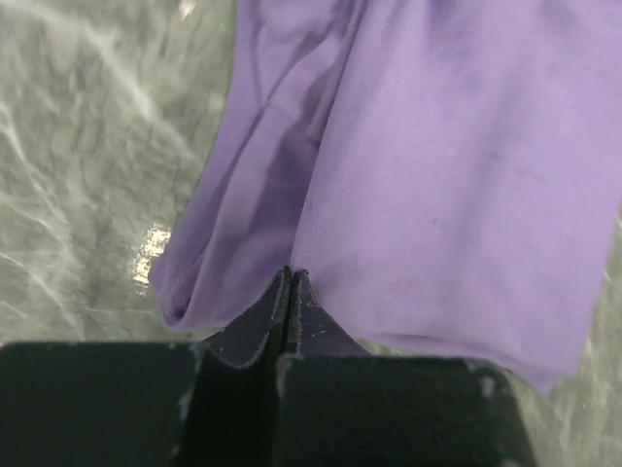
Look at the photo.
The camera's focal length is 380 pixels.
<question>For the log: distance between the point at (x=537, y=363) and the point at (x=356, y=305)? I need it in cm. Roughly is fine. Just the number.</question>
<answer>12</answer>
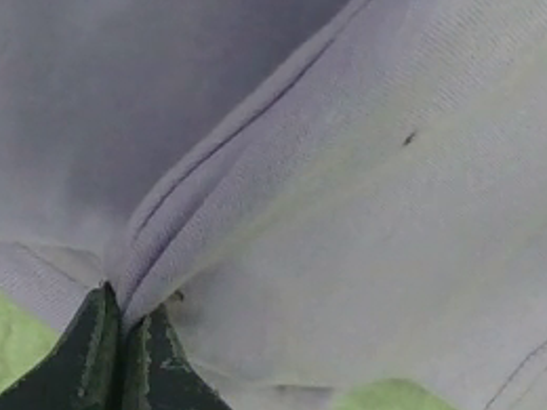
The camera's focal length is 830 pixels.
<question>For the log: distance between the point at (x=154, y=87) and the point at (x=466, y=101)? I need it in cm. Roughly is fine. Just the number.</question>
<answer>6</answer>
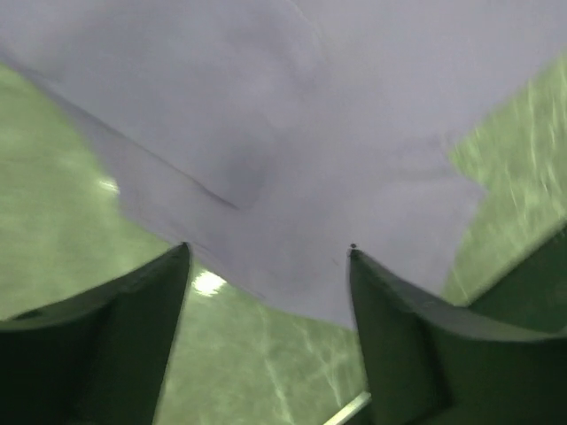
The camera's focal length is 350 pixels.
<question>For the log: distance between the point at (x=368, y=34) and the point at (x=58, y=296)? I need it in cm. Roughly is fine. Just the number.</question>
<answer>36</answer>
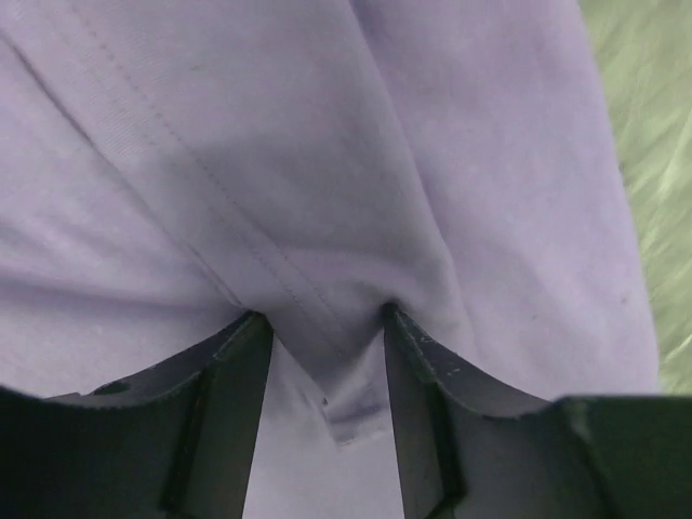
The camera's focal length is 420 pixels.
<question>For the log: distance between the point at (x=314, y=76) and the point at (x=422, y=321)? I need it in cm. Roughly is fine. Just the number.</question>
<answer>9</answer>
